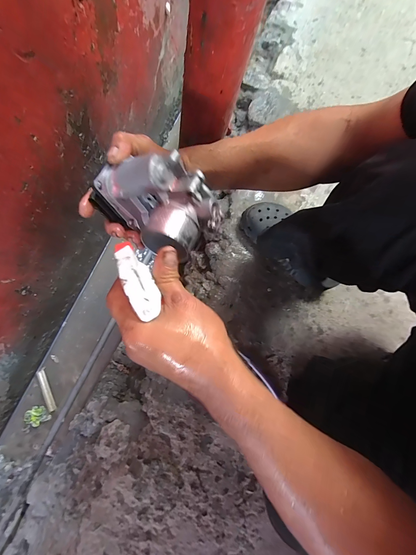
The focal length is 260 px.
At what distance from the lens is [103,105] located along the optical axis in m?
0.635

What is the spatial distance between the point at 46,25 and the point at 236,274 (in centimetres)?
56.2

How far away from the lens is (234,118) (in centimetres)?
82.2

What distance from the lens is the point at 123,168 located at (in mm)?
280

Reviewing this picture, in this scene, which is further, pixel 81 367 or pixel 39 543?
pixel 81 367

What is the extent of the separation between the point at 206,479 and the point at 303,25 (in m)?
1.323

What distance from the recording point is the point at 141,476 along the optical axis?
520 millimetres

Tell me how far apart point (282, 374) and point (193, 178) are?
499 millimetres

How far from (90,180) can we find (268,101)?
0.563 m

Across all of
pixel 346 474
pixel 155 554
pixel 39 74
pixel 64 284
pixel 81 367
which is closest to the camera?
pixel 346 474

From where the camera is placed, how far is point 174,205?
0.948ft

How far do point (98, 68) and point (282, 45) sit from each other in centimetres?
61.9

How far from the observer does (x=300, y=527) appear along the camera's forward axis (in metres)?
0.195

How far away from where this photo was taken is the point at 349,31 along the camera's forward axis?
89.0 cm

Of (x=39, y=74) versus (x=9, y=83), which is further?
(x=39, y=74)

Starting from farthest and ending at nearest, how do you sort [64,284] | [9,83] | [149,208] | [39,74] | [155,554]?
[64,284]
[155,554]
[39,74]
[9,83]
[149,208]

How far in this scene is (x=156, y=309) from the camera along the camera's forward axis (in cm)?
20.0

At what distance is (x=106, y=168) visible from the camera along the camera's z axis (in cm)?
29.3

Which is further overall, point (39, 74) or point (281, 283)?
point (281, 283)

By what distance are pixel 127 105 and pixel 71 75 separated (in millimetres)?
273

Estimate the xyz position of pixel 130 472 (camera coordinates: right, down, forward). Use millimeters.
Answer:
(-161, 404, 518)

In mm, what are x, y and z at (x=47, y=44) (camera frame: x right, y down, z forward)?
(-266, -382, 423)

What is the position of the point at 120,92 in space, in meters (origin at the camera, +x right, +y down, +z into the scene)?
(-0.231, -0.482, 0.680)
